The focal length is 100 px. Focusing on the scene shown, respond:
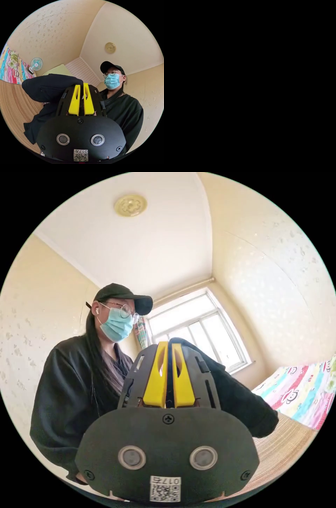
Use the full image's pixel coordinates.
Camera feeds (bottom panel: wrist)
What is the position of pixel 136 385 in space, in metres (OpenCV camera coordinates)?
(-0.024, 0.032, 0.068)

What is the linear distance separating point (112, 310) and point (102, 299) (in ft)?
0.198

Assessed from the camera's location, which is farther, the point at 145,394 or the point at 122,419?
the point at 145,394

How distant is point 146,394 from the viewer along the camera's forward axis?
0.063m

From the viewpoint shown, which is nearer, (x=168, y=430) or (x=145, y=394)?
(x=168, y=430)

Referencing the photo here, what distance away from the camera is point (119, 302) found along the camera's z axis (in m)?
0.287

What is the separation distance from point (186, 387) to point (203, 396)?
1.4 centimetres

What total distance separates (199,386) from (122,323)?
1.018 ft

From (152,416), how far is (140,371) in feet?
0.132

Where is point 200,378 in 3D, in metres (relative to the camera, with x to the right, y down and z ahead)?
(0.025, 0.027, 0.073)

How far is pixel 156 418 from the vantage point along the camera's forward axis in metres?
0.044

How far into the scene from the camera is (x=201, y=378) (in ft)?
0.238

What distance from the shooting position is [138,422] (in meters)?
0.041

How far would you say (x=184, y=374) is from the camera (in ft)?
0.251

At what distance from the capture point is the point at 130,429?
0.038 meters

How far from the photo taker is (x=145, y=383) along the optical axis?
69 millimetres

